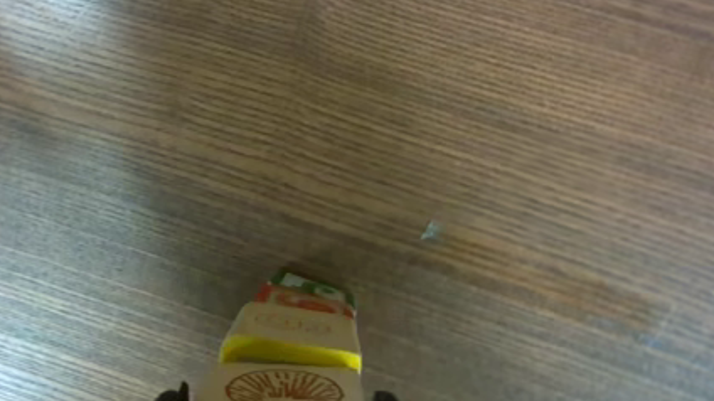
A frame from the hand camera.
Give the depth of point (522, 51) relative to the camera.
about 20.3 cm
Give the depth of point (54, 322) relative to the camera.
about 20.0 cm
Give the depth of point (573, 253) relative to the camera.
about 20.7 cm
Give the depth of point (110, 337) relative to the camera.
about 20.1 cm
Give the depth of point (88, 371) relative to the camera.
about 20.1 cm
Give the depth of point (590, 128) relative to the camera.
about 20.5 cm
